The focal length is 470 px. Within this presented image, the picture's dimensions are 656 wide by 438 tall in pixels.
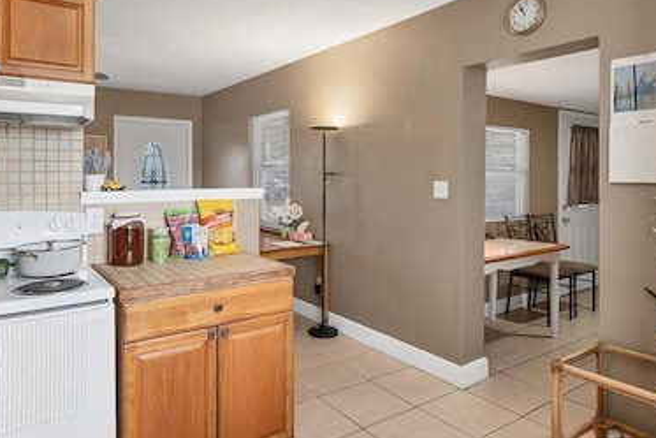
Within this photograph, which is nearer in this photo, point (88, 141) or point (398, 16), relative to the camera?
point (398, 16)

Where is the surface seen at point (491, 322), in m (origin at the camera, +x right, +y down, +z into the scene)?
(1.52, 0.95, 4.57)

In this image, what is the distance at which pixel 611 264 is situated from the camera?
2333 millimetres

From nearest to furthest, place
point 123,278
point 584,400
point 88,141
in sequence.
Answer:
point 123,278 → point 584,400 → point 88,141

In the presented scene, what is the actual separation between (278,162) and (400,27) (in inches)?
85.3

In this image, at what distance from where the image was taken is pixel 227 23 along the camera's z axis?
336 centimetres

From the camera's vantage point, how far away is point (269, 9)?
307cm

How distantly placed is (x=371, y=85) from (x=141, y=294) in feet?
8.18

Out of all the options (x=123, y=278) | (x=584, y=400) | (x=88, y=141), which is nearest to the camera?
(x=123, y=278)

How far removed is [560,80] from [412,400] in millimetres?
3233

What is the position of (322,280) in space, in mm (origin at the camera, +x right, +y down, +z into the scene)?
(-50, 506, 4091)

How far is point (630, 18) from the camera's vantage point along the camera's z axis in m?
2.18

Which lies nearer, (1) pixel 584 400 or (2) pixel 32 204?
(2) pixel 32 204

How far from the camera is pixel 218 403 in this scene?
2.07 m

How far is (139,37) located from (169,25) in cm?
47

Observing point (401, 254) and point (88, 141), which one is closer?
point (401, 254)

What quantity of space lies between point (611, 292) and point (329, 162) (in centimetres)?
243

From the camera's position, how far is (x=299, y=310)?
466 centimetres

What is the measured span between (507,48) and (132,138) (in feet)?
16.1

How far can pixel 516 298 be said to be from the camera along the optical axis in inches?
203

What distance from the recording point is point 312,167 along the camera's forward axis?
4.38 m

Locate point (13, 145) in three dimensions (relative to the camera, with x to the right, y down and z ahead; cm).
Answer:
(-144, -34, 211)

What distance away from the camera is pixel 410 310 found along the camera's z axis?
3.46 m
